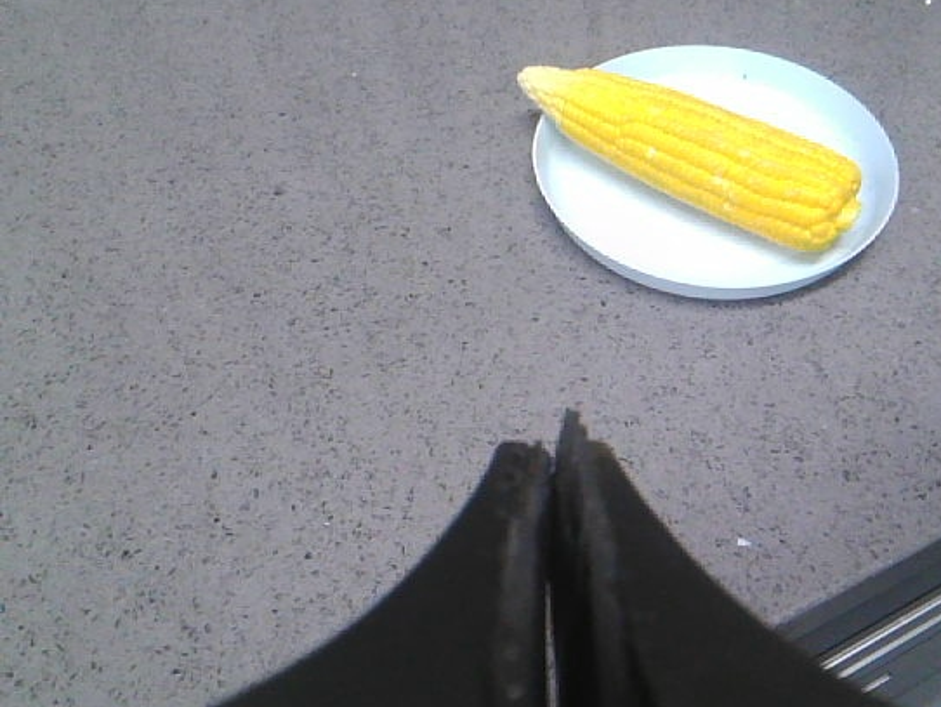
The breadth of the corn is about 4.6cm.
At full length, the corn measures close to 18.1cm.
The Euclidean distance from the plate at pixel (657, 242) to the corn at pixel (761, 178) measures 5.8cm.
